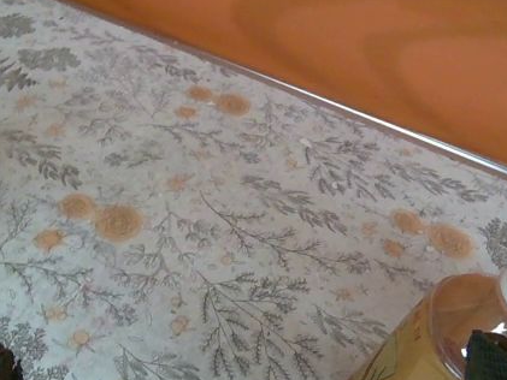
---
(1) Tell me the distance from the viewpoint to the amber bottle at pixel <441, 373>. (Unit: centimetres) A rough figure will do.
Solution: 19
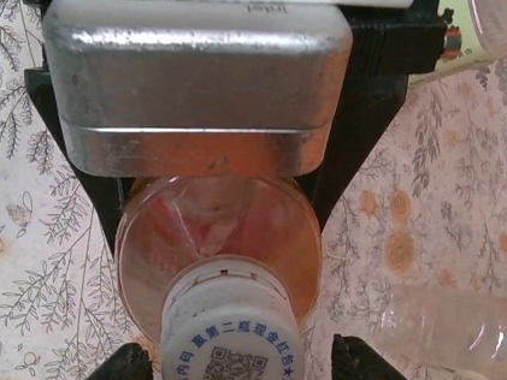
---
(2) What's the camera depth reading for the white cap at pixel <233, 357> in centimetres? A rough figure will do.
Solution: 9
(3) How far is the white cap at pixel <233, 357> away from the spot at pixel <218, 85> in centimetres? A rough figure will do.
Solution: 5
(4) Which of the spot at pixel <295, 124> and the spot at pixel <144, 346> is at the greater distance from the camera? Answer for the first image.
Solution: spot at pixel <295, 124>
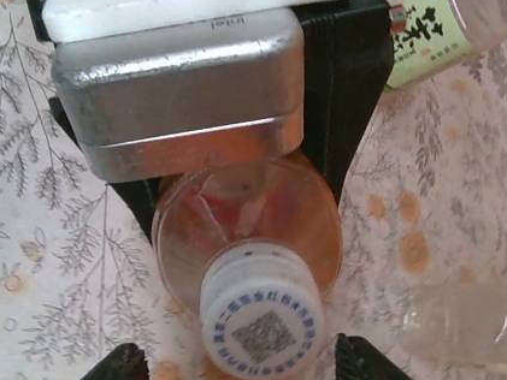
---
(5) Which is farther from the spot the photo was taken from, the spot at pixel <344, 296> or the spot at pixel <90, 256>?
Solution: spot at pixel <344, 296>
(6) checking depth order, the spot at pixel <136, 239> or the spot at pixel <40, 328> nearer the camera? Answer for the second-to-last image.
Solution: spot at pixel <136, 239>
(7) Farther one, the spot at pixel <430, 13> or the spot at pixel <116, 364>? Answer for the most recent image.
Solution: spot at pixel <430, 13>
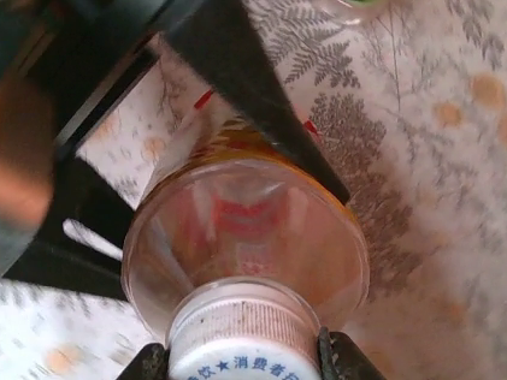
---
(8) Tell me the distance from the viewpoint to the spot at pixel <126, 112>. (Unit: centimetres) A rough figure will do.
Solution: 31
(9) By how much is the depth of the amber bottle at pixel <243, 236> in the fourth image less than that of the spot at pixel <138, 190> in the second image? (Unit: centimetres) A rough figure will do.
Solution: 2
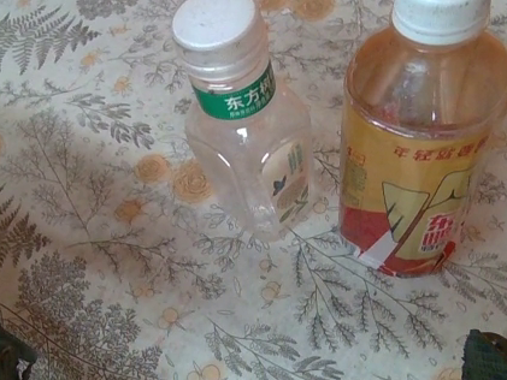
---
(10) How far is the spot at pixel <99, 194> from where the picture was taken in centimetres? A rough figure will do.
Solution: 36
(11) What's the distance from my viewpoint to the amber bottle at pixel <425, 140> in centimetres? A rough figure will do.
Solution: 18
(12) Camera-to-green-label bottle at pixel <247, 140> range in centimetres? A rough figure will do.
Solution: 24
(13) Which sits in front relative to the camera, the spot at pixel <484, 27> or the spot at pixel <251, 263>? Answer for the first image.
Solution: spot at pixel <251, 263>
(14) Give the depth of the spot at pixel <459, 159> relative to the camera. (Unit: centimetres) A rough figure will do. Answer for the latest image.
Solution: 19
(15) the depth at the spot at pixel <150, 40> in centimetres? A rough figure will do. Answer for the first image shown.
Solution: 59
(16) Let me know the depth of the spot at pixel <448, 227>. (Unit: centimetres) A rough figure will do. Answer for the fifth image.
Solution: 23
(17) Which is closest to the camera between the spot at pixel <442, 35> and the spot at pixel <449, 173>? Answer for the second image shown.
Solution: spot at pixel <442, 35>
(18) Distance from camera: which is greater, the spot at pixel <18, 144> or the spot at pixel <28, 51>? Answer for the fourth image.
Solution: spot at pixel <28, 51>
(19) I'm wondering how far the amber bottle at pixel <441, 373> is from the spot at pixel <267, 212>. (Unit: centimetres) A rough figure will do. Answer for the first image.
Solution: 24
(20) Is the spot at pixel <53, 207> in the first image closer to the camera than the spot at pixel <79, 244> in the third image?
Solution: No
